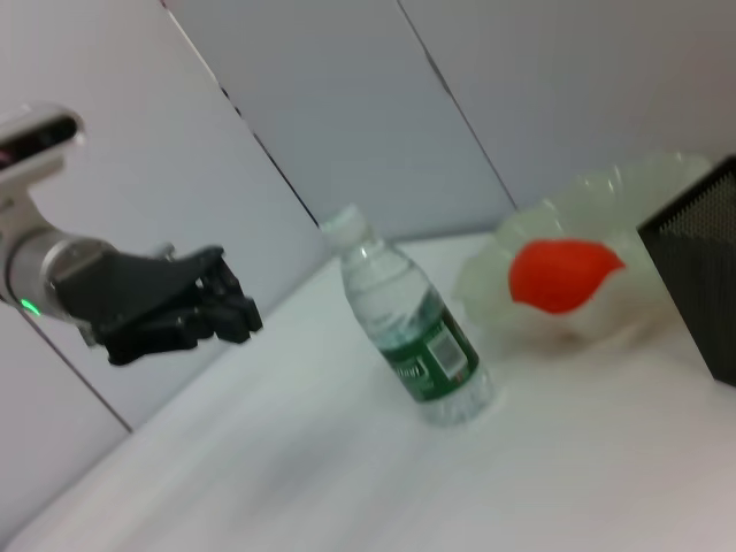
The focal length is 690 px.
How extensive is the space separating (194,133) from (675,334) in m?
0.743

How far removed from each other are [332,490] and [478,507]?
0.479ft

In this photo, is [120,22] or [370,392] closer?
[370,392]

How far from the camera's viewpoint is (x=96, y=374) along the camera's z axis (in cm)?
91.1

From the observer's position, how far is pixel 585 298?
496mm

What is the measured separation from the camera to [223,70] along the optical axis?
0.988 m

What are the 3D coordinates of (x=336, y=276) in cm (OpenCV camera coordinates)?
(-5.6, -0.1, 99.4)

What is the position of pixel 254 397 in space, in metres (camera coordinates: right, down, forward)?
(-0.136, 0.135, 0.787)

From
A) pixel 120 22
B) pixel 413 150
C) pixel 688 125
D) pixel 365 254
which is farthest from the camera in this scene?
pixel 120 22

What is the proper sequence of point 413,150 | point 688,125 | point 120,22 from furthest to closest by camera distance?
1. point 120,22
2. point 413,150
3. point 688,125

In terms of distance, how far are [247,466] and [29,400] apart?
37.7cm

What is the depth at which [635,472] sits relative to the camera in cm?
38.2

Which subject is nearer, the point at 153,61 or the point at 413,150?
the point at 413,150

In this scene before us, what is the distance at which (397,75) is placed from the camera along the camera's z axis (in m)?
0.760

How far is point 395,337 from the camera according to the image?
1.591ft

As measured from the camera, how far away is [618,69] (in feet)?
1.908

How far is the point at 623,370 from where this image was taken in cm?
46.0

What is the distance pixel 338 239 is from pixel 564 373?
0.609 ft

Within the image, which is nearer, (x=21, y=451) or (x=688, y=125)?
(x=688, y=125)

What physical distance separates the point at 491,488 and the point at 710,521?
136mm

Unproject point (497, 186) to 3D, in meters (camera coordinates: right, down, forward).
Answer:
(0.135, -0.101, 0.774)

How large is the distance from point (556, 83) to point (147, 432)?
2.096 ft

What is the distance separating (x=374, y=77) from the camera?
787 millimetres
